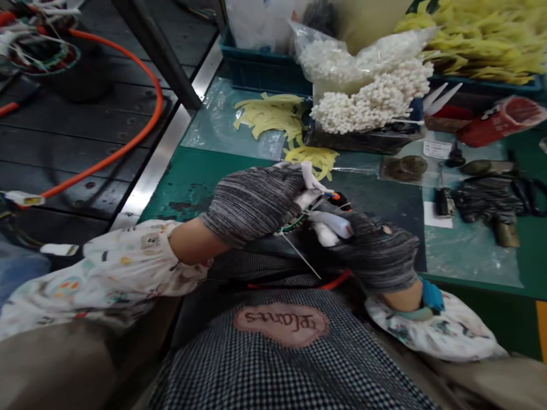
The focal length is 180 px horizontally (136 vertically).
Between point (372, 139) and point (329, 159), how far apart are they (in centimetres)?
9.0

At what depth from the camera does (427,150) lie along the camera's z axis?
1.229 ft

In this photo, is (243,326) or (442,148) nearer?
(243,326)

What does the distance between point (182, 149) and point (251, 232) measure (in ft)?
1.004

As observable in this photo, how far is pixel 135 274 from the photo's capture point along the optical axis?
0.523 ft

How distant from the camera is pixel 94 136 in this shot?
1.220ft

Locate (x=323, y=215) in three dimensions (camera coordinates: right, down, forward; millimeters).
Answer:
(65, 18, 232)

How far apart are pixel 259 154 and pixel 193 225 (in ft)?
0.800

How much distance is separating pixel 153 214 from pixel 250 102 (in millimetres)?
371

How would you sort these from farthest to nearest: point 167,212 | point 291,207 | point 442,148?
point 442,148 → point 167,212 → point 291,207

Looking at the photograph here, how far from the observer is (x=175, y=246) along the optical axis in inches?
6.86

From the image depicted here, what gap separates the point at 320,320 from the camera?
0.234m

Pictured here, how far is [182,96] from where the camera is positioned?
0.346m

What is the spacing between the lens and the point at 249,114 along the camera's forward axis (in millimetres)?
383

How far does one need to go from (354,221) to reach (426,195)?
26.2 centimetres

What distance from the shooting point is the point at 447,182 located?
345mm

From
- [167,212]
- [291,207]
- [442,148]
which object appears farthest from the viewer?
[442,148]

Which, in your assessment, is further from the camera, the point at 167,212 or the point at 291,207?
the point at 167,212

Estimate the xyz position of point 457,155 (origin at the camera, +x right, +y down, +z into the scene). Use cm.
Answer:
(36.8, -13.1, 36.0)

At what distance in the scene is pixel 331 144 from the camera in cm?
34.8

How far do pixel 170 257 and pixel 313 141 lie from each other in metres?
0.341

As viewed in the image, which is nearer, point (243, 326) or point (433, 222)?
point (243, 326)

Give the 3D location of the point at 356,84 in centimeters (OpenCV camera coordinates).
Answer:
(11.5, -22.0, 24.8)
